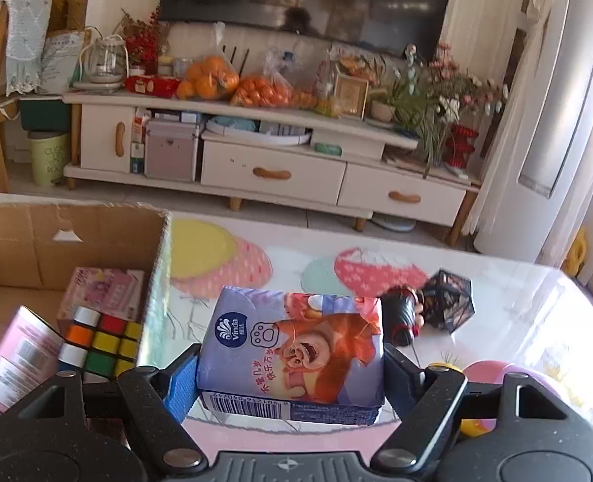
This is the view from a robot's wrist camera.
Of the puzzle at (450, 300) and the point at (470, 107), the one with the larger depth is the point at (470, 107).
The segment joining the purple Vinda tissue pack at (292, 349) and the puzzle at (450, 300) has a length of 30.7 centimetres.
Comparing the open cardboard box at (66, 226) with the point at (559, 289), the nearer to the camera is the open cardboard box at (66, 226).
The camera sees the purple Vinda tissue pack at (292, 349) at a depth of 11.8 centimetres.
